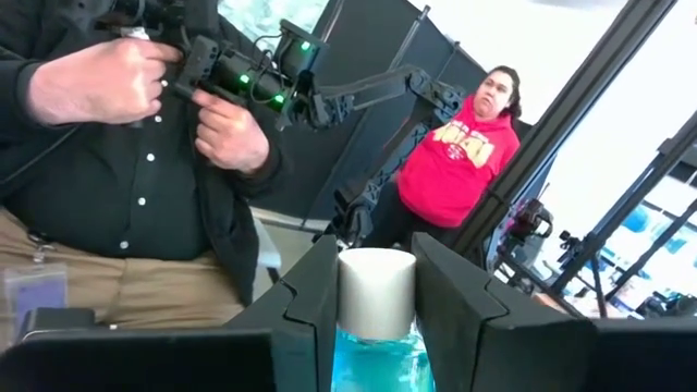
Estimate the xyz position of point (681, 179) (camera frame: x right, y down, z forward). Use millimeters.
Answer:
(3009, -124, 3156)

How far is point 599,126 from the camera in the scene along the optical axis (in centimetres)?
306.5

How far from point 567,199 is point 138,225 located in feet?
10.972

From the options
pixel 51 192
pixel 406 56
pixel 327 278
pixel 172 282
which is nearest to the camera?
pixel 327 278

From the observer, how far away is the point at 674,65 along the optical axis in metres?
2.806

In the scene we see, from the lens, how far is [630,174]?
9.210ft

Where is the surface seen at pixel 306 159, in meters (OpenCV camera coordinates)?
(-0.274, -0.231, 2.453)

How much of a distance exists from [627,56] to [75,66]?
2.063ft

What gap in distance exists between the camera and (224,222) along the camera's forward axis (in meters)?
0.734

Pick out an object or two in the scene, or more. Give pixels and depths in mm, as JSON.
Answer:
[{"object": "white cap", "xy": [376, 293], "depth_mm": 92}]

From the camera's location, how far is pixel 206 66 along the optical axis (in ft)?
1.341

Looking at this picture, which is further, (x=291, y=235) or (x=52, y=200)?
(x=291, y=235)

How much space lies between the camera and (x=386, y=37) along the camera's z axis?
232.2 cm

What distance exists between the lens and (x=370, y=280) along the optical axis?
9.2 cm

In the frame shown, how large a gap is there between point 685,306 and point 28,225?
70.15 inches

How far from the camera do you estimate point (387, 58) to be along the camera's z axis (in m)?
2.404

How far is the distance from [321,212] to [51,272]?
2.227 metres

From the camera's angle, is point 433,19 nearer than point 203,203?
No
